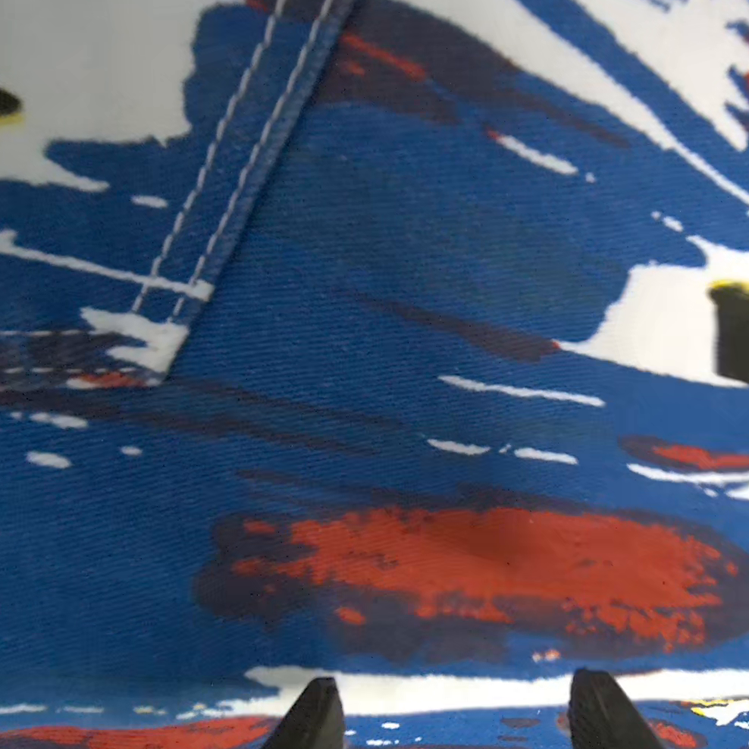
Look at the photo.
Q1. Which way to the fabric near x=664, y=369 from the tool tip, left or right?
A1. right

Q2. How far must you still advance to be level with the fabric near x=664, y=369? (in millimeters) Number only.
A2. 39

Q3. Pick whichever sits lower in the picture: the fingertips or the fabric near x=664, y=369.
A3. the fingertips

